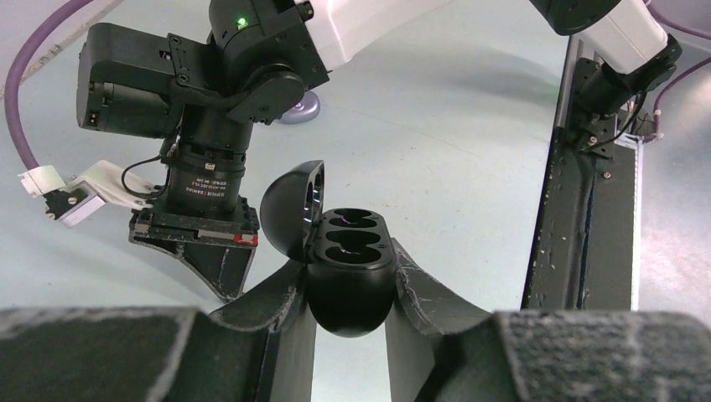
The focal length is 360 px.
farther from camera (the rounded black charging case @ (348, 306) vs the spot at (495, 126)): the spot at (495, 126)
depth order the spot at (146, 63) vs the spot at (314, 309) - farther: the spot at (146, 63)
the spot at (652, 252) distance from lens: 45.7 cm
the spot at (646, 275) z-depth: 44.1 cm
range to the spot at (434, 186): 47.5 cm
